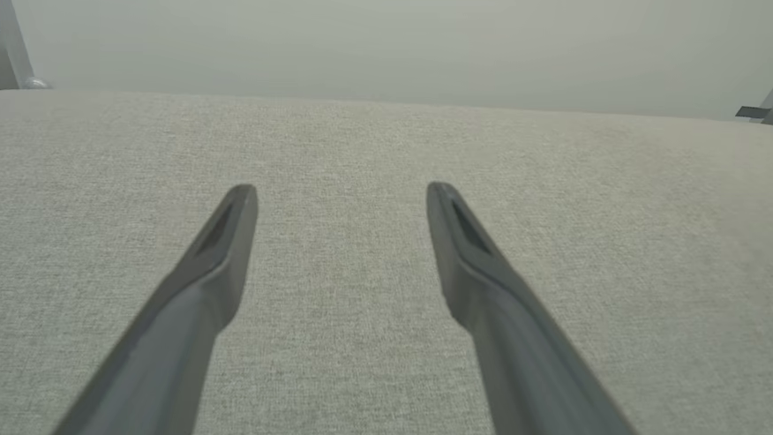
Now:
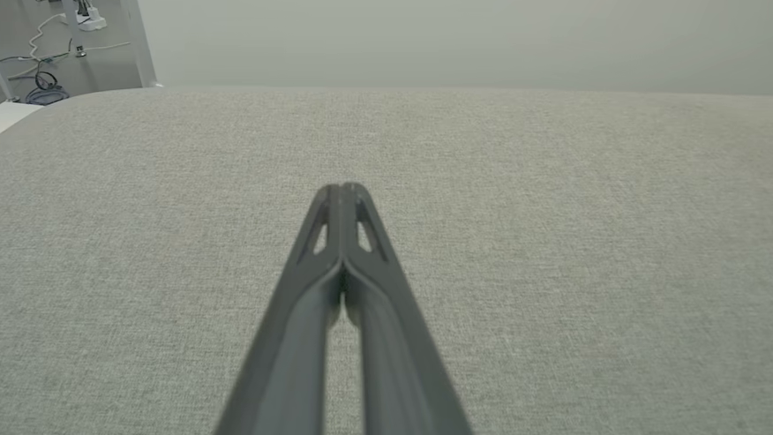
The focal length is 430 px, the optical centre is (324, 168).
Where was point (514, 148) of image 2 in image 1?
[426, 183]
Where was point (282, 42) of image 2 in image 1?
[184, 38]
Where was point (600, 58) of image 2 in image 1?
[522, 71]
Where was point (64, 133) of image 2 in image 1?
out of view
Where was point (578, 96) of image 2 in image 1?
[498, 117]
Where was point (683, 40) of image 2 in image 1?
[601, 56]
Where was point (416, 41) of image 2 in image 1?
[334, 45]
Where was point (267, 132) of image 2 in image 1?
[129, 158]
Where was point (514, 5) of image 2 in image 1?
[436, 12]
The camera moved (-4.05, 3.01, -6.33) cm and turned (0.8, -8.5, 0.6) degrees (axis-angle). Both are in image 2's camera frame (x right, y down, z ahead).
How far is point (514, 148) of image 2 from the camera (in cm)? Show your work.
Match in image 1: (426, 183)
Lens distortion: small
Corrected for the turn = (426, 183) rotated by (-0.8, 8.5, -0.6) degrees = (497, 188)
Shift in y = 188 - 148 = 40 px
Pixels from centre = 188 - 168 = 20 px
Depth = (focal length · move down - pixels from centre · move ahead) / shift = (430 · 3.01 - 20 · (-6.33)) / 40 = (1294.3 - (-126.6)) / 40 = 1420.9 / 40 = 35.5 cm
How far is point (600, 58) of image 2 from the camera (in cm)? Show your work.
Match in image 1: (522, 71)
Lens distortion: small
Corrected for the turn = (522, 71) rotated by (-0.8, 8.5, -0.6) degrees = (604, 67)
Shift in y = 67 - 58 = 9 px, too small to triangulate
Estimated depth ≈ 66.1 cm
